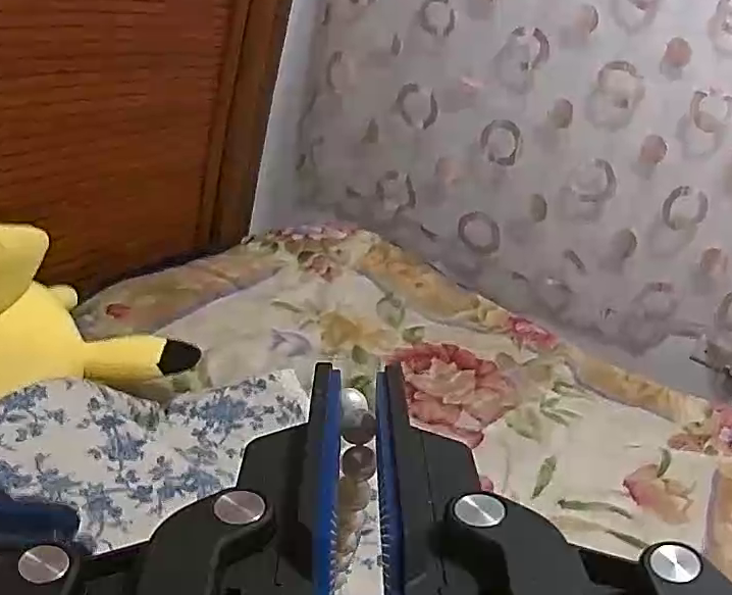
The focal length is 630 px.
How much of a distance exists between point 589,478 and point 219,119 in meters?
1.049

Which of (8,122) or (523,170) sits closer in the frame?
(8,122)

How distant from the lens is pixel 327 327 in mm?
1243

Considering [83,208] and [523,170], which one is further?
[523,170]

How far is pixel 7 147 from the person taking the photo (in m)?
0.865

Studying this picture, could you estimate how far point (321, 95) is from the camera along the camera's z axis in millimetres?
2263

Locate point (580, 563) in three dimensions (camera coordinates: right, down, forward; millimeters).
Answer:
(27, 34, 71)

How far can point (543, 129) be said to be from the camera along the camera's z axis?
76.31 inches

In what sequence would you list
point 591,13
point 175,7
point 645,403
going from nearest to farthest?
1. point 175,7
2. point 645,403
3. point 591,13

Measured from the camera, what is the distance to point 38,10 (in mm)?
800

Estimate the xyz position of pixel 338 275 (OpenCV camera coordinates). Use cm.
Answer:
(-6.0, -4.9, 139.4)

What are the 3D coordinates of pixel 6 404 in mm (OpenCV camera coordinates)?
(-310, 100, 478)

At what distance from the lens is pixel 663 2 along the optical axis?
5.350 ft

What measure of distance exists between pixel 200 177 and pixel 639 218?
136.4 cm

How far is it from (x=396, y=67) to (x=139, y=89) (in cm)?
122.5

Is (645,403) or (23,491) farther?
(645,403)

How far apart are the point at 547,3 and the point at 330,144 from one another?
957mm

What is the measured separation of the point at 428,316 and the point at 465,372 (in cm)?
20.2

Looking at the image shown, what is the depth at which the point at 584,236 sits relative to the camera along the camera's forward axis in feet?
6.532

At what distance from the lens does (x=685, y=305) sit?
1.899m

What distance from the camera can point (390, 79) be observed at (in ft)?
6.964

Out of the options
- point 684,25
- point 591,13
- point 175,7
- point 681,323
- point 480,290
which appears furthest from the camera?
point 480,290

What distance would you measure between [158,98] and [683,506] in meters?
1.237
